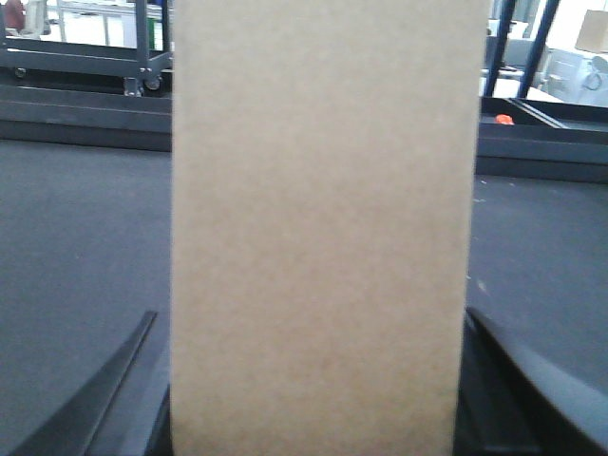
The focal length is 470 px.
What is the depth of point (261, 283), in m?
0.079
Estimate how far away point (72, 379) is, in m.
0.426
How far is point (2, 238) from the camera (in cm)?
62.4
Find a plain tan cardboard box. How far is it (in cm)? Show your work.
Pixel: (323, 229)
Edges: (172, 226), (469, 228)
Span in pixels = sqrt((469 - 172)^2 + (228 - 226)^2) = 297 px
Actual span ≈ 5.2 cm
Distance = focal length * actual span / span in pixels = 470 * 5.2 / 297 = 8.2 cm
